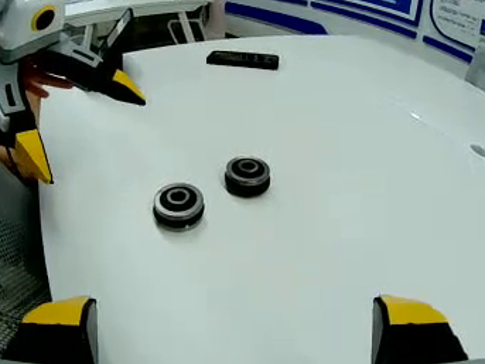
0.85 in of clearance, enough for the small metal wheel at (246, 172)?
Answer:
no
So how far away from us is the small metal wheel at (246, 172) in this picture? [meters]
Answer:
approx. 0.277 m
